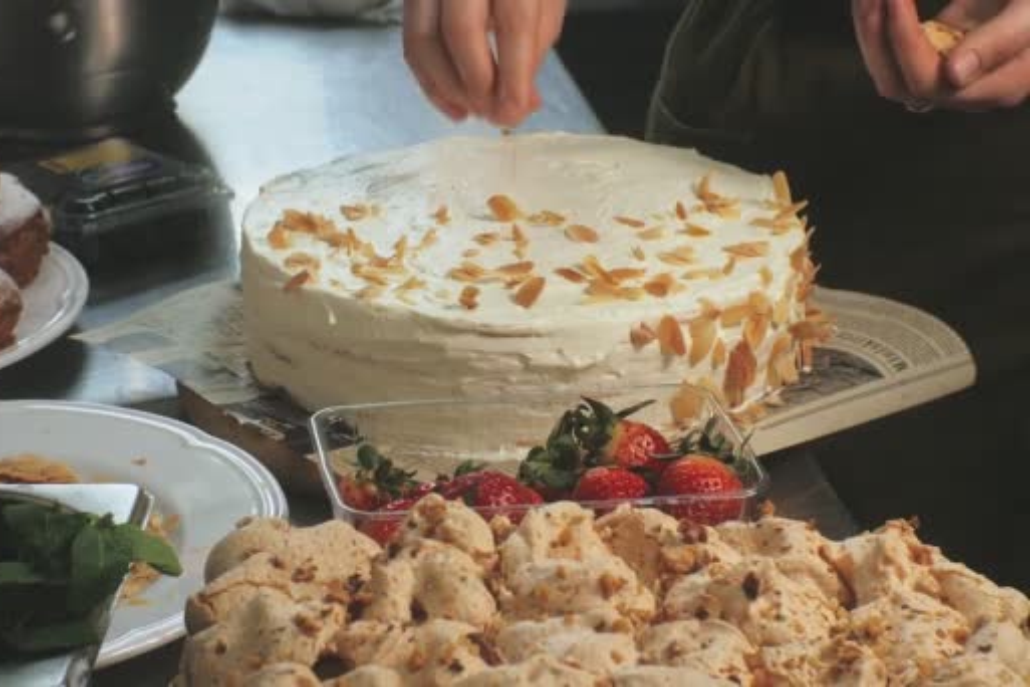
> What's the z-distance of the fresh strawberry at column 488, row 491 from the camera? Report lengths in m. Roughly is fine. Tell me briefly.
The camera is 1.1m from the fresh strawberry at column 488, row 491.
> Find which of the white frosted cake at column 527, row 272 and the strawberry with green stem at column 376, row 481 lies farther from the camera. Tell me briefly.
The white frosted cake is further away.
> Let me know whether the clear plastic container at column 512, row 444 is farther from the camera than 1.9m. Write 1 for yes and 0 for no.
0
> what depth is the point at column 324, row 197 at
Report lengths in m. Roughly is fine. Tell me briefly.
Maybe 1.5m.
